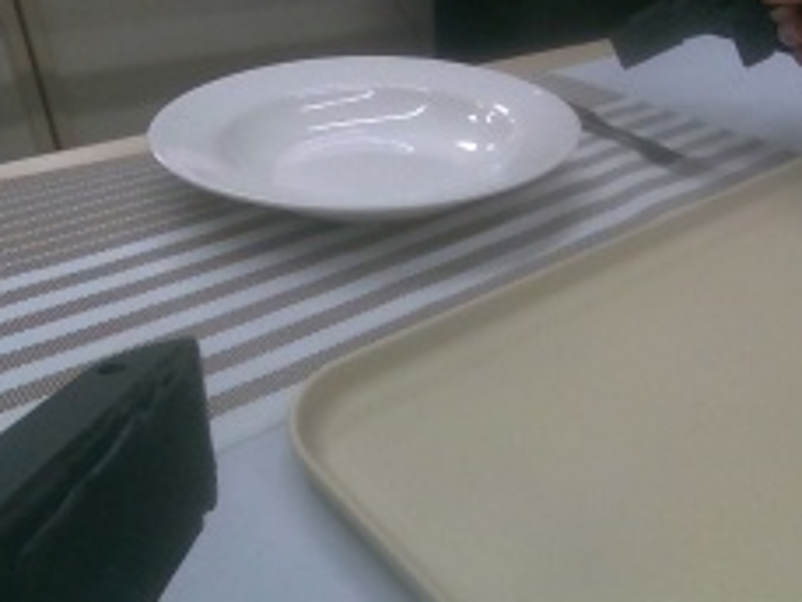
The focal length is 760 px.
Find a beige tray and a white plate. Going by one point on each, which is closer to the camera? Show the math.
Beige tray: pixel (618, 453), depth ≈ 23.7 cm
White plate: pixel (355, 134), depth ≈ 43.9 cm
Depths: 23.7 < 43.9
Closer to the camera: beige tray
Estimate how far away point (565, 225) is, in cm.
37.1
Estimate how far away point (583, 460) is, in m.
0.234
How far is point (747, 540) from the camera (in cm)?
21.0
